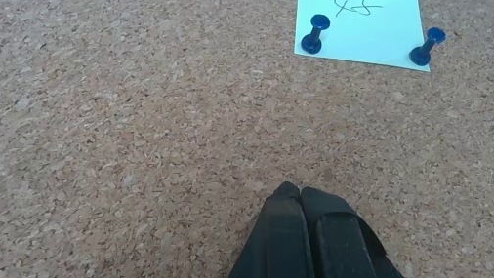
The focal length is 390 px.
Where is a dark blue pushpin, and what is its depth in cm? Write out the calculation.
Pixel: (310, 42)
Opposite edges: (308, 51), (322, 15)
Apparent size = sqrt((322 - 308)^2 + (51 - 15)^2) = 39 px
Physical size ≈ 1.3 cm
Depth = focal length * physical size / apparent size = 390 * 1.3 / 39 = 13.0 cm
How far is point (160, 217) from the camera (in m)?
0.102
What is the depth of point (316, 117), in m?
0.126
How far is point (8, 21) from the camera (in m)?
0.134
